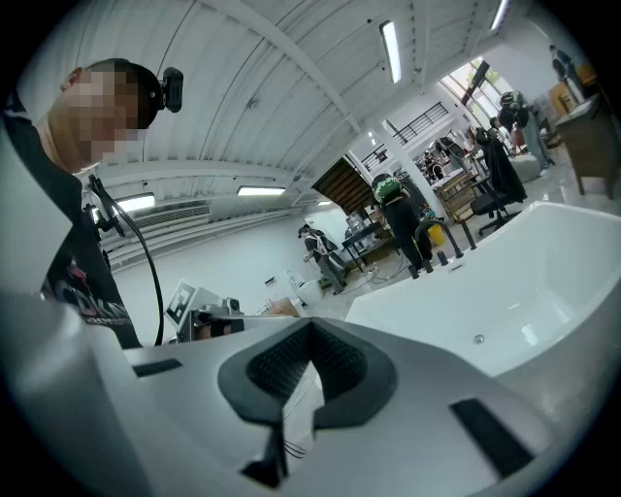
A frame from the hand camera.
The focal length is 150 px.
### What's the distance from my viewpoint to the spot at pixel 272,264?
2.72m

### What's the distance from my viewpoint to the spot at pixel 318,309?
2.18m

### What's the distance from my viewpoint to the spot at pixel 356,311?
0.73m

### What's the distance from my viewpoint to the spot at pixel 429,249?
1.26m

